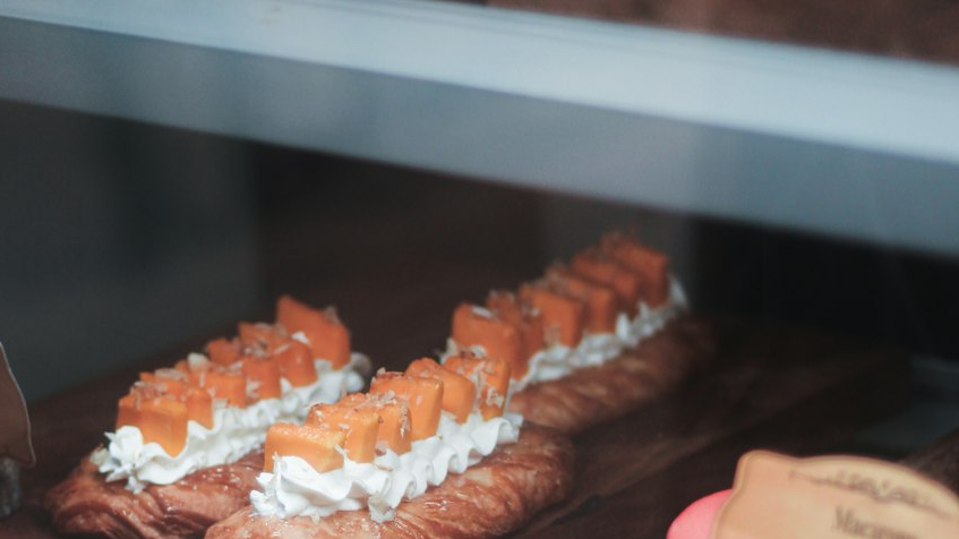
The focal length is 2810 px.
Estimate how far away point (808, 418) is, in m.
1.004
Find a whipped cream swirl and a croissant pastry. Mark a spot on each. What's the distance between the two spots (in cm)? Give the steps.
Whipped cream swirl: at (222, 431), depth ≈ 93.0 cm
Croissant pastry: at (399, 535), depth ≈ 86.2 cm
Difference in the image plane ≈ 6.7 cm
Depth difference = 93.0 - 86.2 = 6.8 cm
Distance = sqrt(difference in the image plane^2 + depth difference^2) = sqrt(6.7^2 + 6.8^2) = 9.5 cm
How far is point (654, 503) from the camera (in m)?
0.932
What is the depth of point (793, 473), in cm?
71.8
